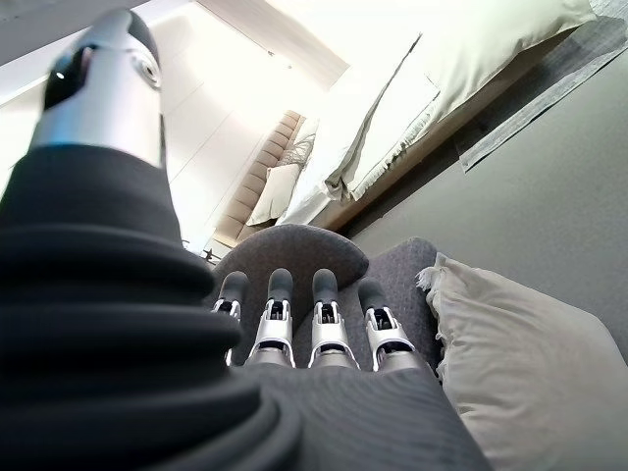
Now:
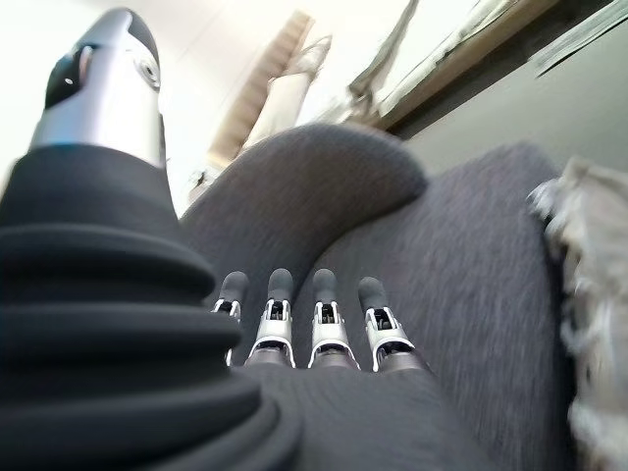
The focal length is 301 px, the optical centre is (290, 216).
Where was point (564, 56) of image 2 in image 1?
[481, 157]
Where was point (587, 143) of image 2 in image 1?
[497, 226]
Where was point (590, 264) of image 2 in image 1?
[441, 322]
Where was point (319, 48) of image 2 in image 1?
[306, 144]
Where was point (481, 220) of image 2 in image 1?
[390, 294]
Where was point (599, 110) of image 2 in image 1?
[503, 201]
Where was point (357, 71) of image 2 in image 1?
[331, 169]
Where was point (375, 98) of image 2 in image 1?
[348, 188]
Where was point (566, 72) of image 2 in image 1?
[482, 170]
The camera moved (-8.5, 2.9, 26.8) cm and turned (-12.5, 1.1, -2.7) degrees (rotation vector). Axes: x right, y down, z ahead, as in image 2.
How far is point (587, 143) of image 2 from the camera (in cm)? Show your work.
In image 1: (497, 226)
Lens distortion: small
With the camera's turn undone = (497, 226) rotated by (12.5, -1.1, 2.7) degrees = (492, 170)
Shift in x = 492 - 587 = -95 px
Pixels from centre = 492 - 290 = 202 px
Depth = (focal length × move right - pixels from centre × move ahead) / shift = (301 × (-8.5) - 202 × 26.8) / (-95) = (-2558.5 - 5413.6) / (-95) = -7972.1 / (-95) = 83.9 cm
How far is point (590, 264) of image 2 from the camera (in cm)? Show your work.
In image 1: (441, 322)
Lens distortion: small
With the camera's turn undone = (441, 322) rotated by (12.5, -1.1, 2.7) degrees = (423, 258)
Shift in x = 423 - 590 = -167 px
Pixels from centre = 423 - 290 = 133 px
Depth = (focal length × move right - pixels from centre × move ahead) / shift = (301 × (-8.5) - 133 × 26.8) / (-167) = (-2558.5 - 3564.4) / (-167) = -6122.9 / (-167) = 36.7 cm
